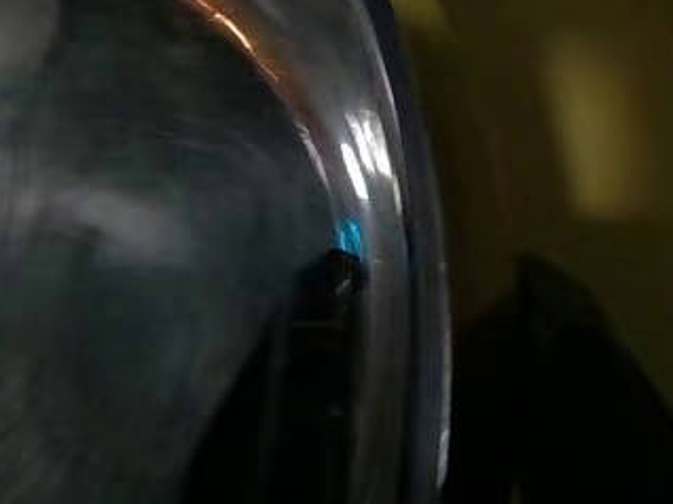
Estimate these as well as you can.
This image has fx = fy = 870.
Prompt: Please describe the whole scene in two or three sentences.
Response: A large, rounded, reflective object fills the left side of the dim and blurry view, with highlights and a small blue patch near its edge. Two dark, pointed fingers rise from the bottom, one in front of the object and one to its right. The background on the right is a murky yellow with a paler patch.

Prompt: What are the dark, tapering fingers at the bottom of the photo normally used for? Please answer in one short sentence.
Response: They are normally used for grasping and holding objects.

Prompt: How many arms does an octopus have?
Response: Eight arms

Prompt: At what distance from the camera does the bowl at (1, 200) appear?
Response: roughly 6.1 inches

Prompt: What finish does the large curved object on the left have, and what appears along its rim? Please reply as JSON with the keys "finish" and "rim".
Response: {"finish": "shiny", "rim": "bright streaks of light"}

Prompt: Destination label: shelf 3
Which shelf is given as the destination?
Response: Shelf 3

